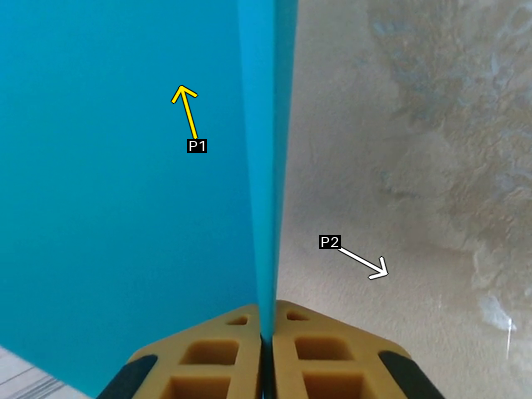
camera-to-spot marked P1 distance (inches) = 3.7
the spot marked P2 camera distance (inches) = 4.6
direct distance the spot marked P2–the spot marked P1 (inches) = 3.7
